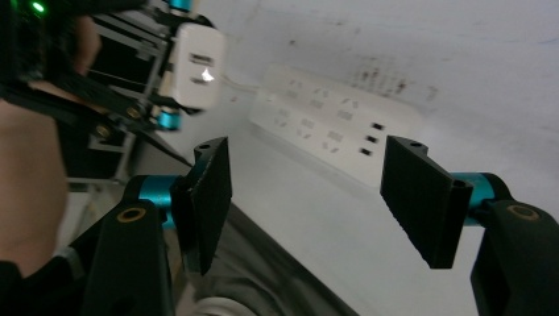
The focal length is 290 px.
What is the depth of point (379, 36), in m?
0.332
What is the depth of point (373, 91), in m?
0.328
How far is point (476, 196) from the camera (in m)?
0.078
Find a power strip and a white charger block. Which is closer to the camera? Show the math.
Power strip: pixel (332, 119), depth ≈ 32.5 cm
White charger block: pixel (201, 41), depth ≈ 18.4 cm
Depths: 18.4 < 32.5
Closer: white charger block
